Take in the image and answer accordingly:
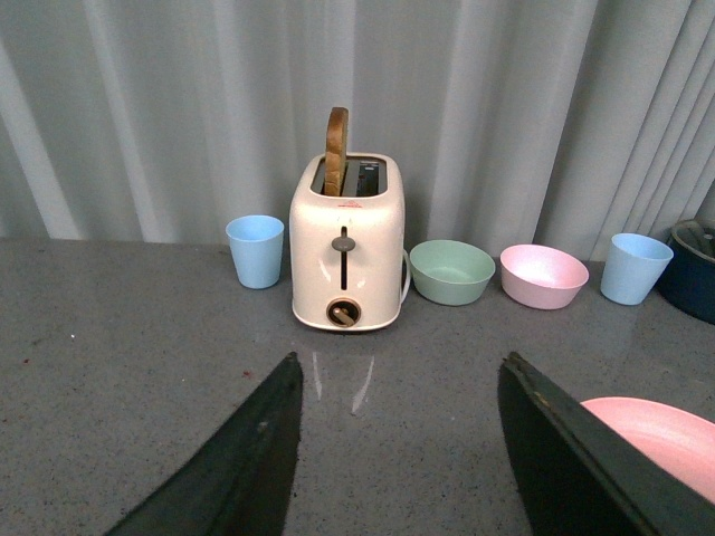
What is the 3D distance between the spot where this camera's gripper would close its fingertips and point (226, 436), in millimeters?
43

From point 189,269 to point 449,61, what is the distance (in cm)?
47.0

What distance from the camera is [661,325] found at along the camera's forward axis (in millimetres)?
594

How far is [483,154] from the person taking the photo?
26.12 inches

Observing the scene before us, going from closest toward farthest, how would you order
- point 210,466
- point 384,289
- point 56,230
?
point 210,466, point 384,289, point 56,230

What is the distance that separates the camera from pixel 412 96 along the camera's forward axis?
0.626 metres

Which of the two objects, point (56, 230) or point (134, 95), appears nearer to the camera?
point (134, 95)

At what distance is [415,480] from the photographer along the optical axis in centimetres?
38.2

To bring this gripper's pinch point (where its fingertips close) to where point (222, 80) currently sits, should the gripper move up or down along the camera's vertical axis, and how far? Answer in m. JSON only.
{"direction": "up", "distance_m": 0.275}

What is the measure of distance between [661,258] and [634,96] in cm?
22.0

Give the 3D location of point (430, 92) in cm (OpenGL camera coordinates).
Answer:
(10.0, 24.9, -60.6)

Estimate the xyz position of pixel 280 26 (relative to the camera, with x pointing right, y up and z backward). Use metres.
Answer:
(-0.100, 0.326, -0.581)

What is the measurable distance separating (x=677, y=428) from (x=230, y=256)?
0.611 m

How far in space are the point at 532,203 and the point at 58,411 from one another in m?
0.645

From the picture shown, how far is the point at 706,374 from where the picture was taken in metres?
0.513

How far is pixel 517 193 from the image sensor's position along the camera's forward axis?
65.4 cm

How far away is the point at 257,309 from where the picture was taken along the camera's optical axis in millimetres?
589

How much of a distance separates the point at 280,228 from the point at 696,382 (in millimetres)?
541

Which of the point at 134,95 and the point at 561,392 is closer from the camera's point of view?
the point at 561,392

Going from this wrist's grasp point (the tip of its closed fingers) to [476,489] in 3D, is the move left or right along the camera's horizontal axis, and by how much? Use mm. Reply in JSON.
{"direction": "right", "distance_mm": 92}

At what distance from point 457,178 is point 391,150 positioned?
0.352 ft

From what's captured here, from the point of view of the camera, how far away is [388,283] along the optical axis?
50.4cm

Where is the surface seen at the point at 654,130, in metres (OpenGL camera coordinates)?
(0.399, 0.194, -0.593)

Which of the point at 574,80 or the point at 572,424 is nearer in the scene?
the point at 572,424

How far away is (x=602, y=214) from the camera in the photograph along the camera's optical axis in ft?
2.205

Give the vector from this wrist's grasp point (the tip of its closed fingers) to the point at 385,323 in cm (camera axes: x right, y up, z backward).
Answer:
(2.6, -3.7, -43.4)

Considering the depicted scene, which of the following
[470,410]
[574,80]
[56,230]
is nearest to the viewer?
[470,410]
